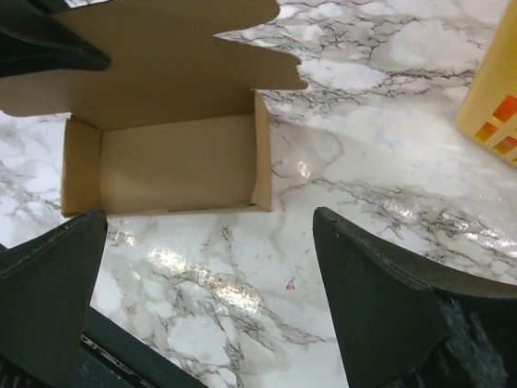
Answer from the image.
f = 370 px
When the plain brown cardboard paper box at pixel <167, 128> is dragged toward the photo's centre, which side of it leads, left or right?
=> right
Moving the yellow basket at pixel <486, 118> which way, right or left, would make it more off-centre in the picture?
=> right
